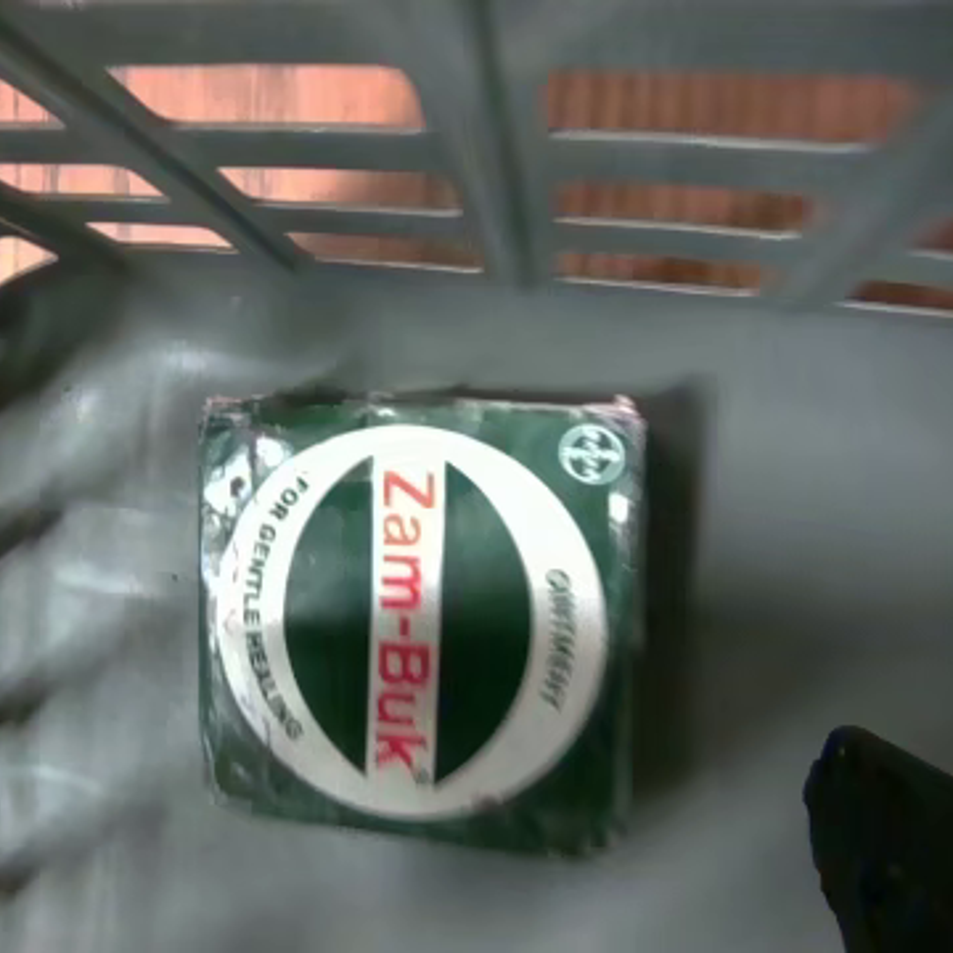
Please work out how wide the green pack @ [422, 525] is. Tell me briefly. The green pack @ [422, 525] is approximately 6.5 cm in width.
How far is the green pack @ [422, 525] from where the picture was taken? Tell me briefly. Measured from the camera, the green pack @ [422, 525] is 12.7 cm away.
